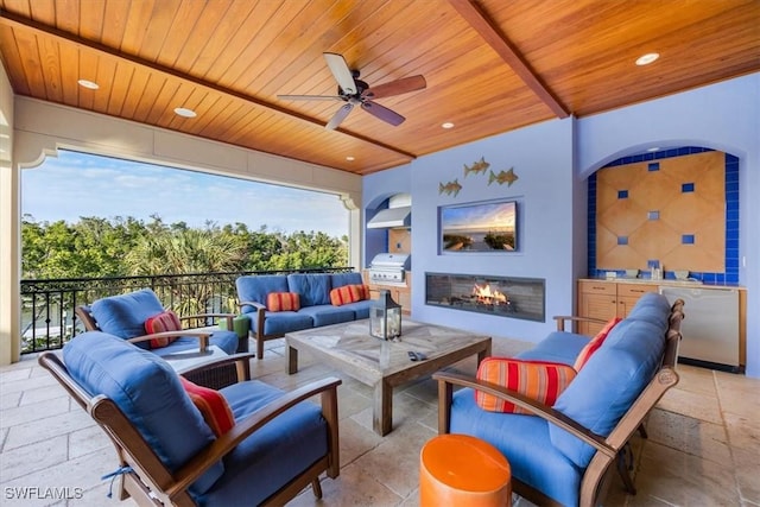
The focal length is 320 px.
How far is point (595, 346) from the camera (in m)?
1.668
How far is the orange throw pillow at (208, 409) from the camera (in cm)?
118.2
